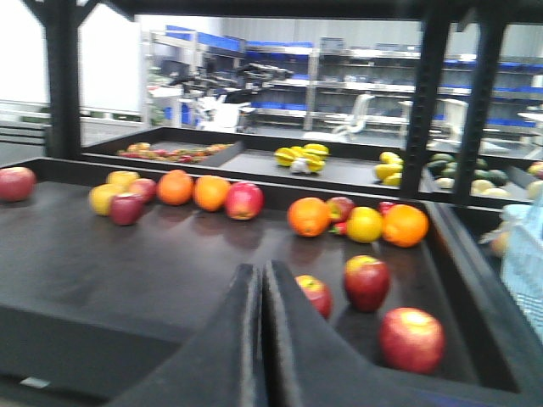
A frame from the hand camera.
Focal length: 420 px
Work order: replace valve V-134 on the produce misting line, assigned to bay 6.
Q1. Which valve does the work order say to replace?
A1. V-134

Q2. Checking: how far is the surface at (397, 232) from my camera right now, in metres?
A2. The camera is 0.912 metres from the surface at (397, 232).

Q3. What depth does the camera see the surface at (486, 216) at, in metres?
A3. It's about 1.025 metres away.

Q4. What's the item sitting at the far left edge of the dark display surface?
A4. It's a red apple.

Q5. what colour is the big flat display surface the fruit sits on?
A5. Dark brown, almost black

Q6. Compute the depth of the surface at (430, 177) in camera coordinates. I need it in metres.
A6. Looks like 1.268 metres.

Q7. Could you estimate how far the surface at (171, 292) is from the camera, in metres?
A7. It's about 0.695 metres away.

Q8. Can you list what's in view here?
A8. There are apples, oranges, some yellow fruit, dark display stands with posts, shelves in the background, and dark gripper fingers at the bottom.

